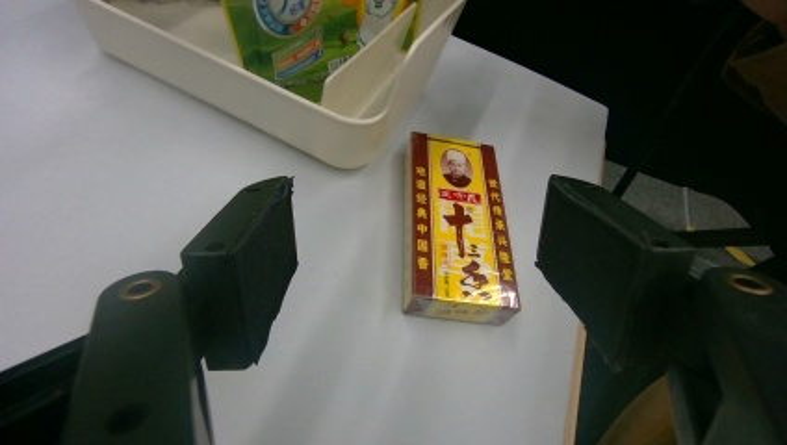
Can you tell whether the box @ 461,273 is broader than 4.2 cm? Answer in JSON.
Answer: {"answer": true}
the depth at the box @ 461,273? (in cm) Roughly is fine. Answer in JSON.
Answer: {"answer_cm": 21}
